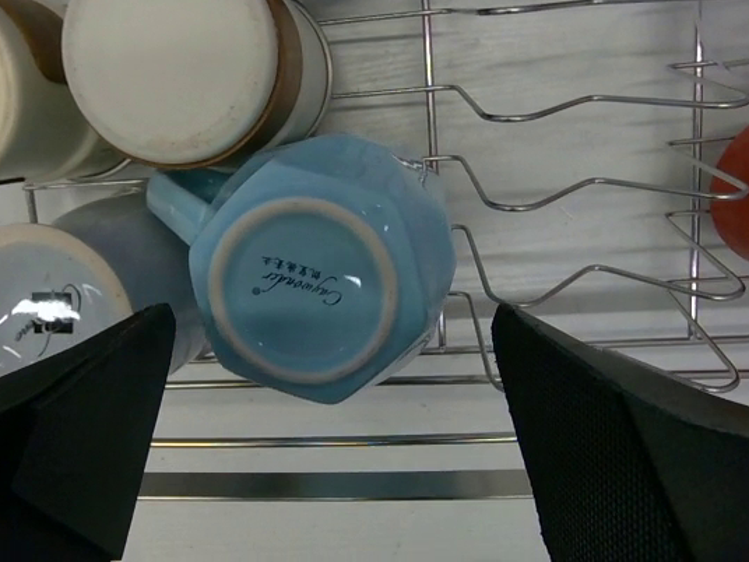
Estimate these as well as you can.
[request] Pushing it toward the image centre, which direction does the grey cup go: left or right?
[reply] right
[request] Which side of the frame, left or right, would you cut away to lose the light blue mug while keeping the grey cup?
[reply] right
